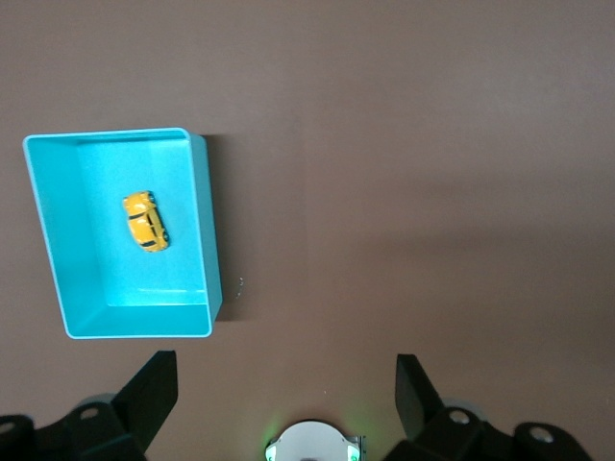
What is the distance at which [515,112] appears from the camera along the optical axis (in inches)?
23.16

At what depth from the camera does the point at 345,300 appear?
67.6 centimetres

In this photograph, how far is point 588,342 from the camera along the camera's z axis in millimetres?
683

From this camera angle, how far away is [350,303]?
0.678m

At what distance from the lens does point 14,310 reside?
701 millimetres

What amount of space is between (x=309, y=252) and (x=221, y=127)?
0.842 ft

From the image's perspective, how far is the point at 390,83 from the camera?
1.914 feet

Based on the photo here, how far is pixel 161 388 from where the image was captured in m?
0.136

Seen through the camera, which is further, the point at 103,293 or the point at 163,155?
the point at 103,293

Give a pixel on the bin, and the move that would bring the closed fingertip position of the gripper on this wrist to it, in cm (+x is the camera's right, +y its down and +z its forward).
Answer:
(206, 222), offset (-15.9, -8.2, 43.8)

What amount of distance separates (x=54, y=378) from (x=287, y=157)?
64.1 cm

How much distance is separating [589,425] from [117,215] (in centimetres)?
97.9

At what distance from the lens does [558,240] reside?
0.637m

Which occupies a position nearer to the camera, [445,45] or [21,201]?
[445,45]

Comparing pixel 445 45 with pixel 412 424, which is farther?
pixel 445 45

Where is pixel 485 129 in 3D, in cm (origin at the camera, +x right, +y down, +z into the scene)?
(28.2, -17.0, 59.6)

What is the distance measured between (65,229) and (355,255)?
0.477 metres

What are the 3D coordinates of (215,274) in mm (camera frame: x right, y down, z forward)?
(-164, 68, 645)
